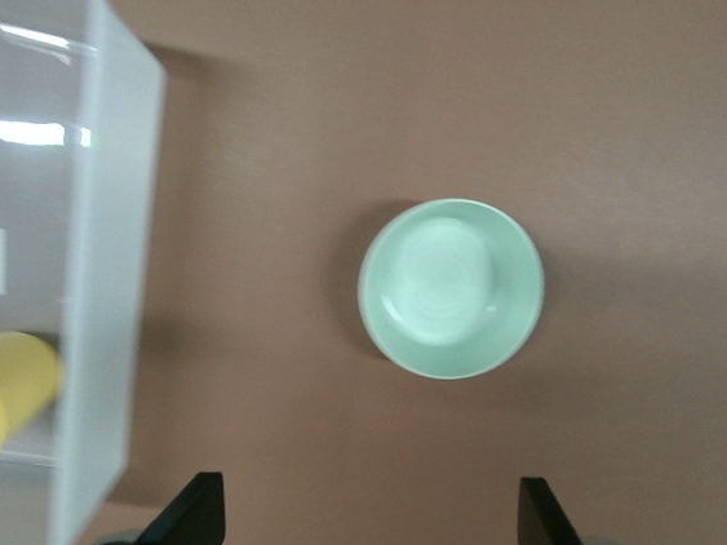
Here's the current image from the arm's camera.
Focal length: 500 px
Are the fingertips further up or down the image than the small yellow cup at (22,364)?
down

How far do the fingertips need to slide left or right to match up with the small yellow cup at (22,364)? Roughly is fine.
left: 23 centimeters

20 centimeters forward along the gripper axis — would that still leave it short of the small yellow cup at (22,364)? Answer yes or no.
no

